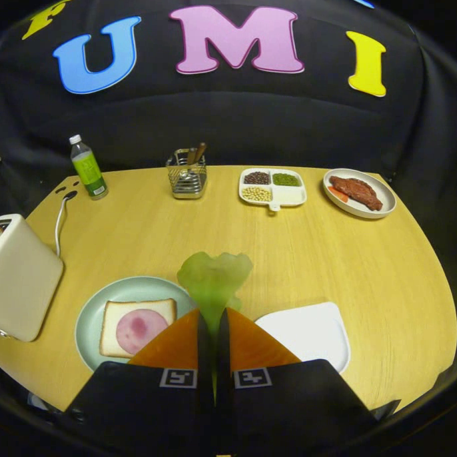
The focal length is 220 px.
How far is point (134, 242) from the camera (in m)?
0.427
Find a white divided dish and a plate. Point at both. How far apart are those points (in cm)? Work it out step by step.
White divided dish: at (288, 194), depth: about 48.7 cm
Plate: at (144, 288), depth: about 31.9 cm
Difference in the image plane: about 34.3 cm
Depth difference = 48.7 - 31.9 = 16.8 cm
Distance = sqrt(difference in the image plane^2 + depth difference^2) = sqrt(34.3^2 + 16.8^2) = 38.2 cm
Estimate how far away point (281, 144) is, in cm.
63.4
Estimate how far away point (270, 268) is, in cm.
35.6
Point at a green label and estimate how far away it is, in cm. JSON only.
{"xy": [84, 164], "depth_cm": 48.9}
